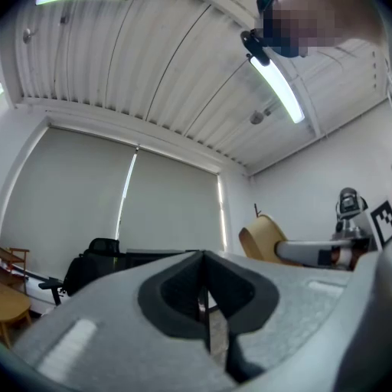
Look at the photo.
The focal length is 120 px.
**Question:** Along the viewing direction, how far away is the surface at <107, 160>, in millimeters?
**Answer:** It's 1395 mm away.

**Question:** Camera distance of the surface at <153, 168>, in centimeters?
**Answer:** Its depth is about 176.3 cm.

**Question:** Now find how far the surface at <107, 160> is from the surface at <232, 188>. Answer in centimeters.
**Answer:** The distance is about 230.3 cm.

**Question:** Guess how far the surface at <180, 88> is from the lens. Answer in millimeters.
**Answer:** It's roughly 1175 mm from the lens.

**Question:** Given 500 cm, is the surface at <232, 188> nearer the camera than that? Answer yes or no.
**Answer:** Yes

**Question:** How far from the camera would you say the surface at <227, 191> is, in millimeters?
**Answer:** 2242 mm.

